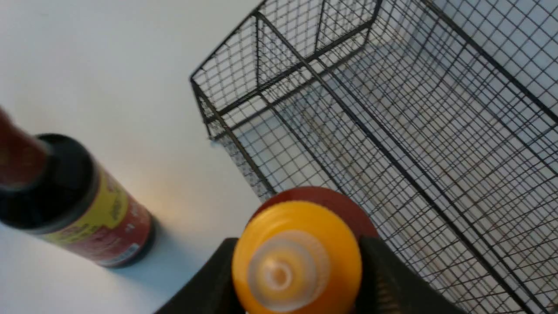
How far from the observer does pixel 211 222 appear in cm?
41.9

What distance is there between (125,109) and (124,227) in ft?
0.640

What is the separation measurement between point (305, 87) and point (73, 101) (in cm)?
28.1

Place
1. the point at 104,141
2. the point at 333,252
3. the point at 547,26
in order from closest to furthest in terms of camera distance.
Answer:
the point at 333,252 < the point at 547,26 < the point at 104,141

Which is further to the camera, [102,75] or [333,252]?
[102,75]

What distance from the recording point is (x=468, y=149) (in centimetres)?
42.9

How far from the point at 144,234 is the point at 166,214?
50 mm

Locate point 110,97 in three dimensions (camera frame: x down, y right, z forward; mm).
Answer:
(-75, -202, 476)

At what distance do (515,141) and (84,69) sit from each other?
21.04 inches

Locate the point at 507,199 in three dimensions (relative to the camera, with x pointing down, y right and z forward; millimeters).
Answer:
(44, 260, 452)

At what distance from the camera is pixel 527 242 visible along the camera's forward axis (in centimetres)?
43.7

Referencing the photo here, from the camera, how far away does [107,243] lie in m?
0.314

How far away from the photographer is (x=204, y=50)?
521 mm

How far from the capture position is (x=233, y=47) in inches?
20.78

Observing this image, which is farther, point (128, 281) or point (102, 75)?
point (102, 75)

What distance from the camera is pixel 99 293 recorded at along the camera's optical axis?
0.384 m

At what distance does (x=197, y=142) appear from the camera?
0.459 m

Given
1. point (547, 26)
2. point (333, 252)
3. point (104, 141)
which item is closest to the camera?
point (333, 252)

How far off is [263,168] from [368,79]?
7.45 inches

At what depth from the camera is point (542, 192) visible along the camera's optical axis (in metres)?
0.453

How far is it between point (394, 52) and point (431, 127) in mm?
129

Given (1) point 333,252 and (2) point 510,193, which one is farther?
(2) point 510,193

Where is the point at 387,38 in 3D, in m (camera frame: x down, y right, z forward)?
(-0.173, 0.154, 0.562)
